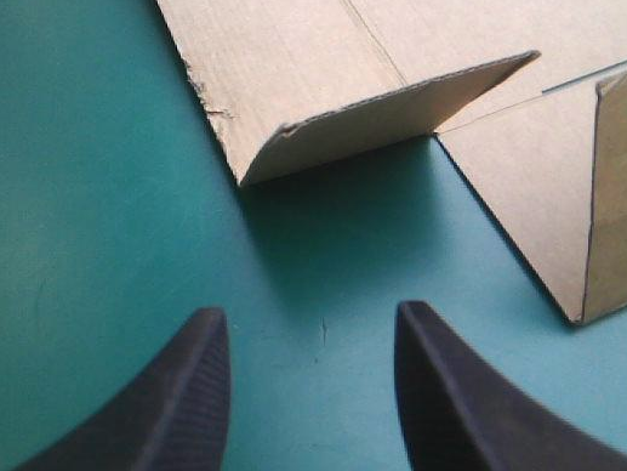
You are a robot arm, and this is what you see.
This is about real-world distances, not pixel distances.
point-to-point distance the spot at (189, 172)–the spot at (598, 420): 18.4 cm
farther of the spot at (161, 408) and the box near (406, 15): the box near (406, 15)
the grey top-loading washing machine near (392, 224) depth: not visible
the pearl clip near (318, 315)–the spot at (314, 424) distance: not in the image
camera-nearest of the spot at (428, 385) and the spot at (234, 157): the spot at (428, 385)
